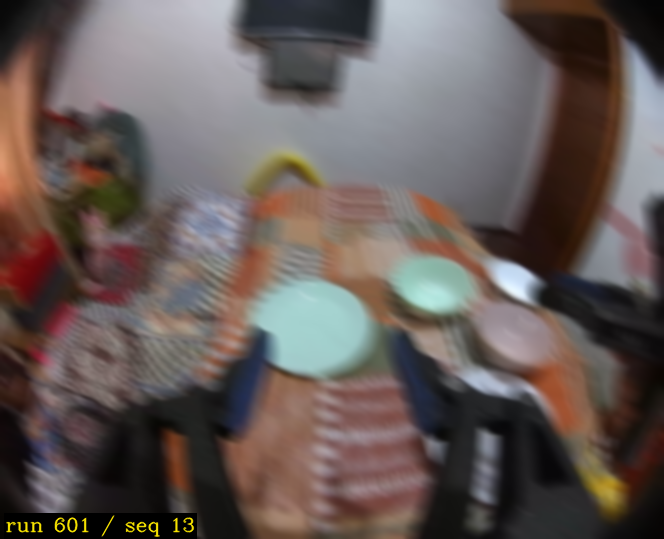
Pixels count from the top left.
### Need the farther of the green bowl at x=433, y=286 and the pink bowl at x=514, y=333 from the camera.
The green bowl

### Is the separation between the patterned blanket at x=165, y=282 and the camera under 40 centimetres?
No

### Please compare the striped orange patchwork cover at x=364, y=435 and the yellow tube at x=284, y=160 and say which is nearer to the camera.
The striped orange patchwork cover

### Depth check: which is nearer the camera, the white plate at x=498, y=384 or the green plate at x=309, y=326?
The white plate

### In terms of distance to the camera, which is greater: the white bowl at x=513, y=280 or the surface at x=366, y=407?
The white bowl at x=513, y=280

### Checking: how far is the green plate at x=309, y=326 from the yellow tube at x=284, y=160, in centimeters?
122.6 centimetres

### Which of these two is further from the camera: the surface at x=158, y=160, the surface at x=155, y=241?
The surface at x=158, y=160

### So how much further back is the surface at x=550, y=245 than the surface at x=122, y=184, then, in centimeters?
57.1 centimetres

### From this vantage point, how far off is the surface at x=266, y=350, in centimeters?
11.1 centimetres

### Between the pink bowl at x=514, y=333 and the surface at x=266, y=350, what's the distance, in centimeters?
43.0 centimetres

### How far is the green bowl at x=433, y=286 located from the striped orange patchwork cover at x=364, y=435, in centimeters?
29.8 centimetres

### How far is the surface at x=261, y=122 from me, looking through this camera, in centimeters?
121.6 centimetres

